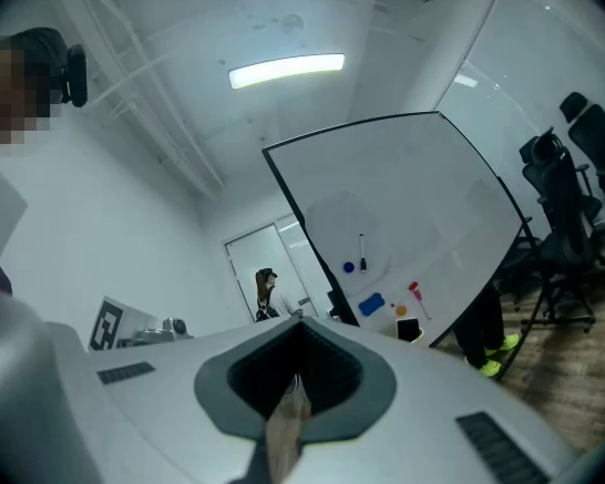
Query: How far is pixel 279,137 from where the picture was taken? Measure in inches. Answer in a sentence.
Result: The camera sees pixel 279,137 at a depth of 102.7 in.
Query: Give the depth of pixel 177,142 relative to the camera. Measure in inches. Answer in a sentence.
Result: The estimated depth of pixel 177,142 from the camera is 66.6 in.
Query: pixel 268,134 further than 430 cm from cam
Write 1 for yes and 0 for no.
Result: 0
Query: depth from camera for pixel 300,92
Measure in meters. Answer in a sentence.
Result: In camera coordinates, pixel 300,92 has a depth of 1.970 m.
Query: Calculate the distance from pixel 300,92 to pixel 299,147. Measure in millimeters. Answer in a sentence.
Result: The distance from pixel 300,92 to pixel 299,147 is 2307 mm.
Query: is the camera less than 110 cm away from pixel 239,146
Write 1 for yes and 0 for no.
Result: 0
